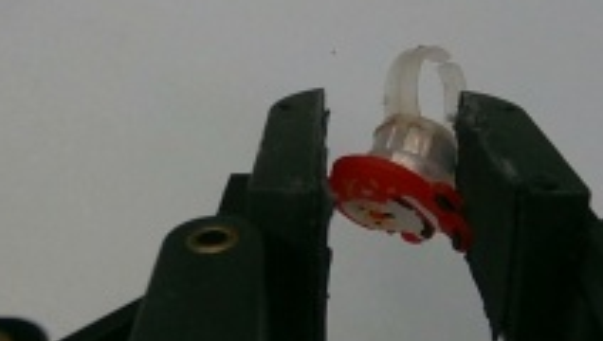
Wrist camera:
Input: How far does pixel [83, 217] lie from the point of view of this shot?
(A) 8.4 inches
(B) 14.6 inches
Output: A
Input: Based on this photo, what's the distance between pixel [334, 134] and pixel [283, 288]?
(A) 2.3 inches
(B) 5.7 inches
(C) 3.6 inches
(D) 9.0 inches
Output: B
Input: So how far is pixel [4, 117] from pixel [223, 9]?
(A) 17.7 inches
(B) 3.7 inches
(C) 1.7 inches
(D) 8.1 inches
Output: B
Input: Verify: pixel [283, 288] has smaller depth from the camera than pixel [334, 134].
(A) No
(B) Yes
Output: B
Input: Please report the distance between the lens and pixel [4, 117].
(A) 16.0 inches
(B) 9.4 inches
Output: B
